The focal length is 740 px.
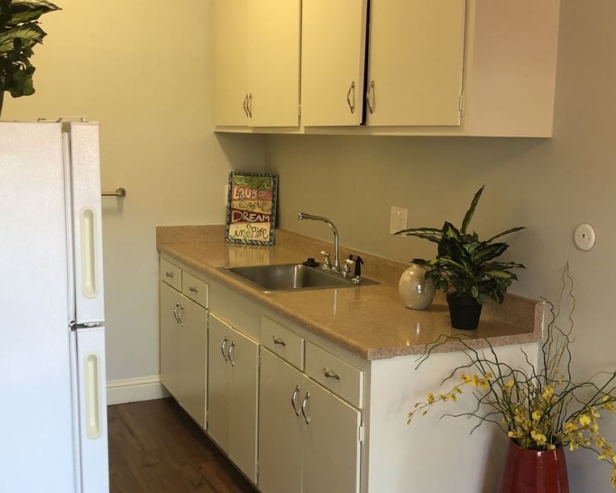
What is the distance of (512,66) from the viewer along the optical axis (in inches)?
83.2

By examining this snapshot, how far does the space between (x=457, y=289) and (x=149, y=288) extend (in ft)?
7.37

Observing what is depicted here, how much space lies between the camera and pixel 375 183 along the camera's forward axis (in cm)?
317

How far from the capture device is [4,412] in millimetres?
1699

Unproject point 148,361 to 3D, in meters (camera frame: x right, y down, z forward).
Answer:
(-0.88, 0.64, 4.11)

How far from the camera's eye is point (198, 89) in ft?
13.2

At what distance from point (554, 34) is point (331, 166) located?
4.98ft

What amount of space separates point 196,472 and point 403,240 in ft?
4.48

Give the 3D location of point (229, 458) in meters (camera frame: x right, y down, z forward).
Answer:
(-0.33, 0.90, 3.15)

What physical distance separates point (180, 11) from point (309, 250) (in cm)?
145

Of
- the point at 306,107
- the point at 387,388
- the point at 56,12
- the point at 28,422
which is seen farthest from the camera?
the point at 56,12

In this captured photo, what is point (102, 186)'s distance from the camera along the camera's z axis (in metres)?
3.90

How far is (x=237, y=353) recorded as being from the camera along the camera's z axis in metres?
2.98

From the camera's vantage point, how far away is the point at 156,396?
4.14 metres

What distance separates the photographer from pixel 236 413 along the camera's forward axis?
9.95 feet

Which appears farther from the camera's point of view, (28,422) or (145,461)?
(145,461)

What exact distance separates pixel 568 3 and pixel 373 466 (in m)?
1.43

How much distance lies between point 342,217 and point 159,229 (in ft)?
3.69

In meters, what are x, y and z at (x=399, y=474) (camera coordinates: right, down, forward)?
(0.26, 0.65, 2.13)

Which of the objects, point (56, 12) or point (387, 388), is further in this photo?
point (56, 12)

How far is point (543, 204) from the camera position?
2.26m

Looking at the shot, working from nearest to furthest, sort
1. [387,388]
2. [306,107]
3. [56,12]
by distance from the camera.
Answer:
1. [387,388]
2. [306,107]
3. [56,12]

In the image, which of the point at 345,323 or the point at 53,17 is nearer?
the point at 345,323
